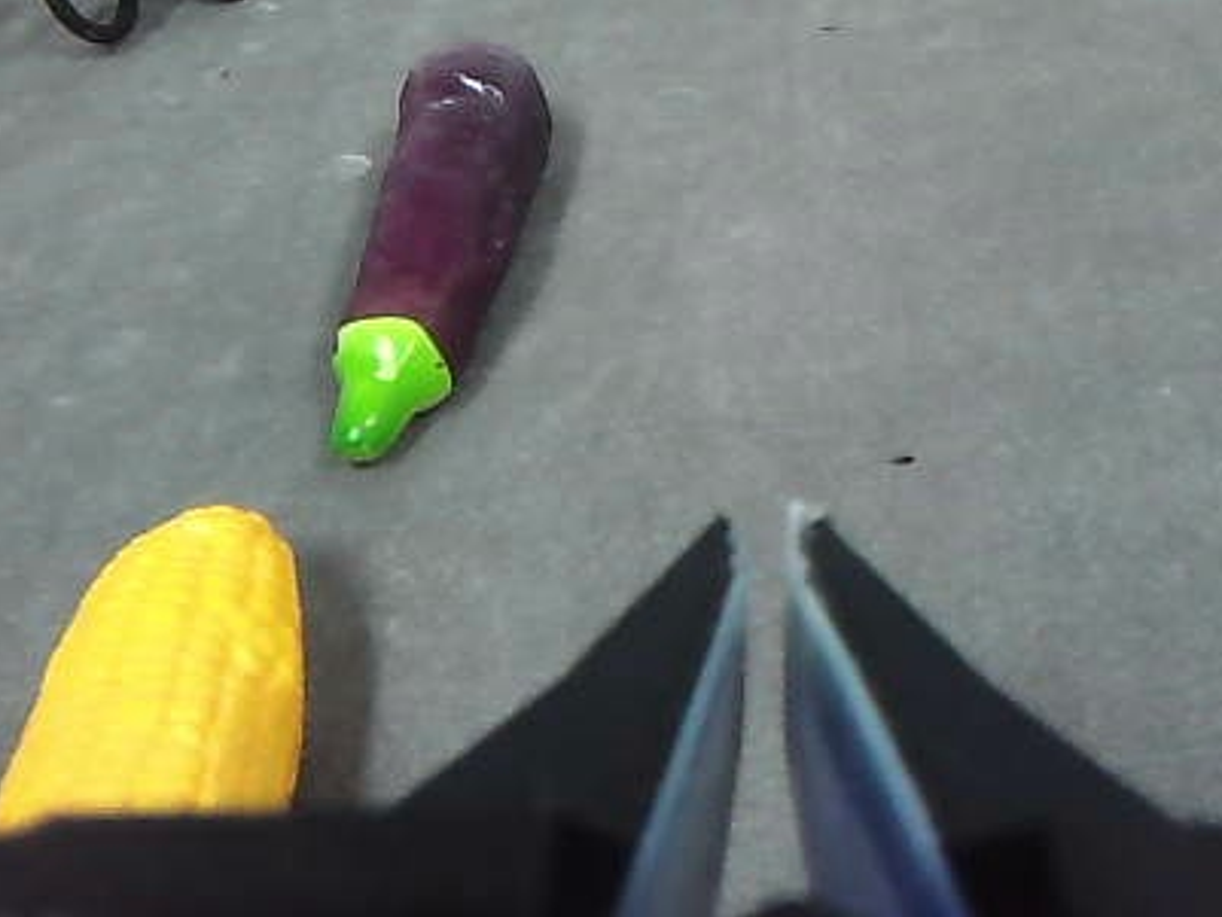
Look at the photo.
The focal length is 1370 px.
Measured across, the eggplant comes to 0.04 meters.
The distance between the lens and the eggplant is 0.38 meters.
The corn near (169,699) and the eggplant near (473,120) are 0.20 meters apart.
